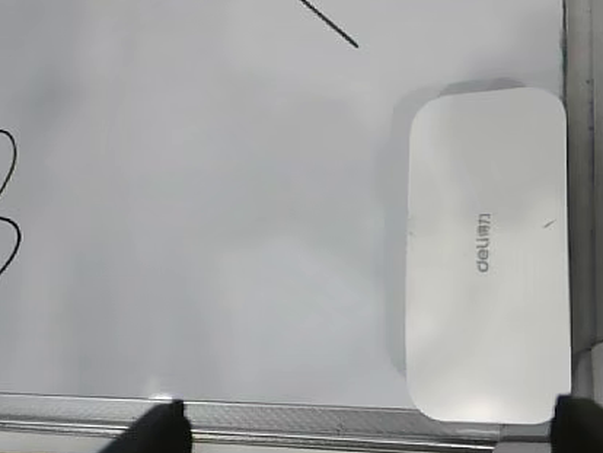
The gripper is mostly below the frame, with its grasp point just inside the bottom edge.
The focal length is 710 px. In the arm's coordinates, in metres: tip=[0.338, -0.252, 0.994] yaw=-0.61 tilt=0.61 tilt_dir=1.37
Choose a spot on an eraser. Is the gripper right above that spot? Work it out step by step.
Eraser: pixel (487, 255)
Going straight down, the gripper lands at: (469, 415)
Offset right in the image ≈ 0.009 m
Offset up in the image ≈ 0.060 m
Image right, in the arm's axes = (cos(yaw), sin(yaw)) = (cos(-0.61), sin(-0.61)) = (0.820, -0.573)
Image up, in the arm's axes = (-sin(yaw), cos(yaw)) = (0.573, 0.820)
Move = offset right · image right + offset up · image up = 0.009 · (0.820, -0.573) + 0.060 · (0.573, 0.820) = (0.042, 0.044) m
New position = tip + move = (0.338, -0.252) + (0.042, 0.044) = (0.380, -0.208) m
Length of the move = √(0.042² + 0.044²) = 0.061 m
Lined up (within 0.02 m)? 0.061 ≥ 0.02, so no
